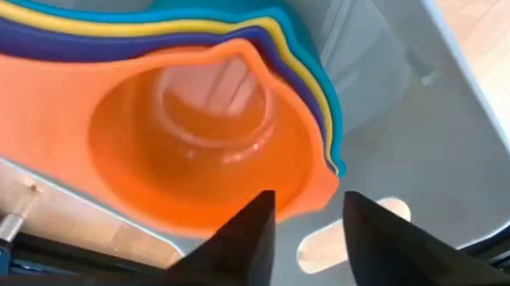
### Looking down from my wrist, is the orange measuring cup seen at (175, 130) off to my left?
[a] No
[b] Yes
[b] Yes

### In the picture from the camera on the wrist, what's the up/down difference between the orange measuring cup and the gripper's direction line?
up 15 mm

